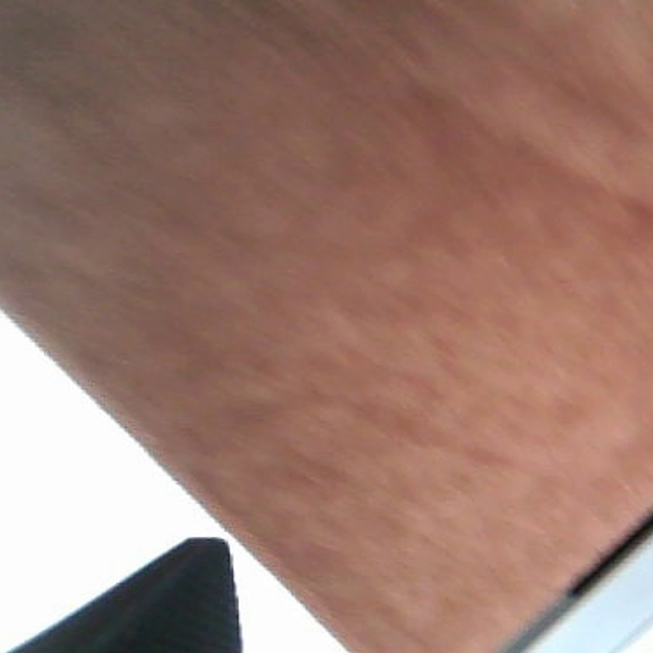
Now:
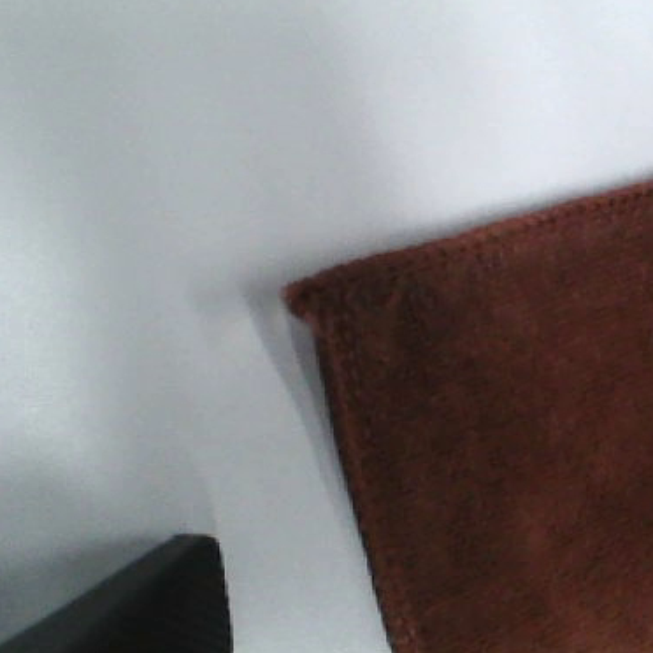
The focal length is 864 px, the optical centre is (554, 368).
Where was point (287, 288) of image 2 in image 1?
out of view
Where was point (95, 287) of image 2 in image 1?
out of view
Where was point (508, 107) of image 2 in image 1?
out of view
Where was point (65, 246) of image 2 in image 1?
out of view
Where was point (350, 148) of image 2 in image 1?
out of view
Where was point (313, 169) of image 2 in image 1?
out of view
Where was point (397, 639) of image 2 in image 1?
out of view
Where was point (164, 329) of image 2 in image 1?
out of view
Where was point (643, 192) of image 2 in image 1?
out of view
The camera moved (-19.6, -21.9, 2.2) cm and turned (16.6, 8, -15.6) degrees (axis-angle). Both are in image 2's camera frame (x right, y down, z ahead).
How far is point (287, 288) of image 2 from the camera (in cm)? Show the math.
Match in image 1: out of view, so can't triangulate
Estimated depth ≈ 12.8 cm
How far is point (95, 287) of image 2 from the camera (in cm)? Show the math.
Match in image 1: out of view, so can't triangulate
Estimated depth ≈ 11.9 cm
